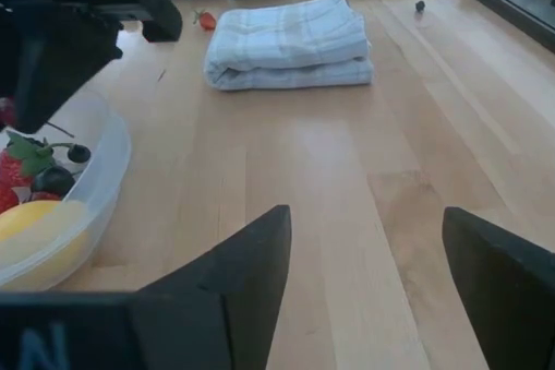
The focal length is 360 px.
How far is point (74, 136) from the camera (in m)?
0.287
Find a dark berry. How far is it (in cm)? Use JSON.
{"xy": [53, 182], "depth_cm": 23.4}
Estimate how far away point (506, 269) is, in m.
0.073
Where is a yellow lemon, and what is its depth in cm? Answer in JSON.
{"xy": [22, 235], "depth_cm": 17.5}
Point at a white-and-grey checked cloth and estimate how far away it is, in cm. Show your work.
Position in the image: (293, 46)
Edge pixels: (209, 46), (366, 36)
Span in pixels = √((366 − 209)² + (46 − 36)²) = 157 px
Physical span ≈ 16.1 cm
Distance = focal length × physical span ÷ span in pixels = 360 × 16.1 ÷ 157 = 36.9 cm
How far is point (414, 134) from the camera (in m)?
0.315
